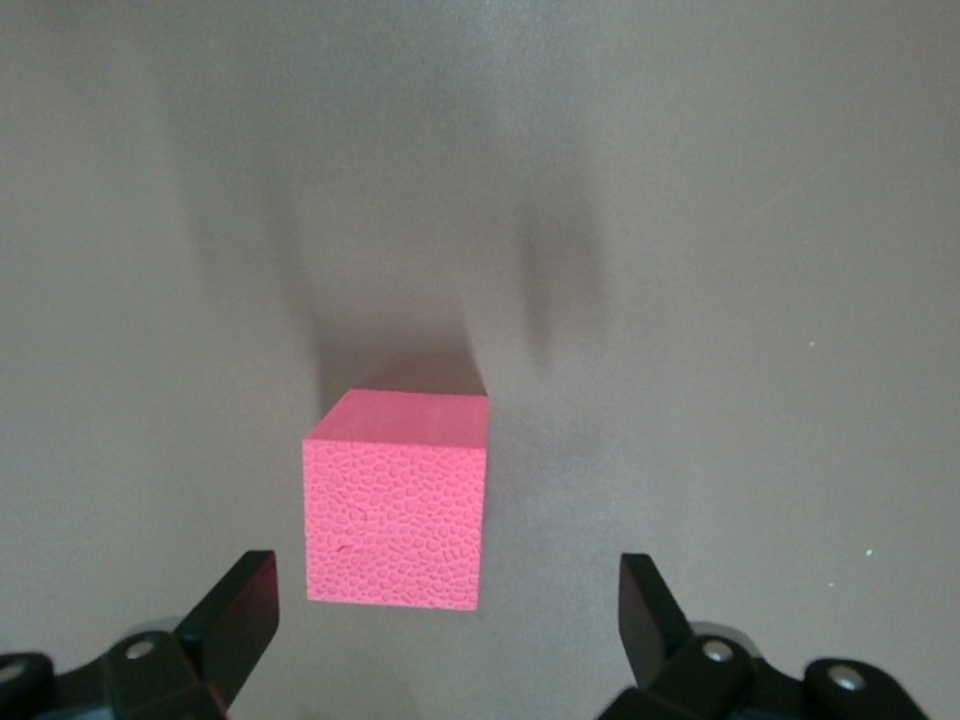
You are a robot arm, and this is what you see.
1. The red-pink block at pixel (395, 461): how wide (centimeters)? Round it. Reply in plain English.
Somewhere near 6cm.
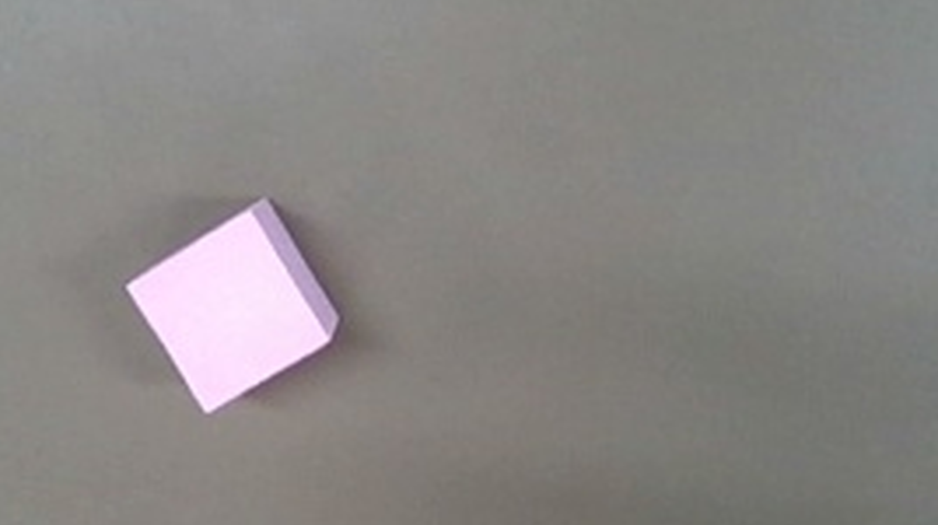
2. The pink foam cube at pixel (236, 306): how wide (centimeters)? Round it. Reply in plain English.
Somewhere near 6cm.
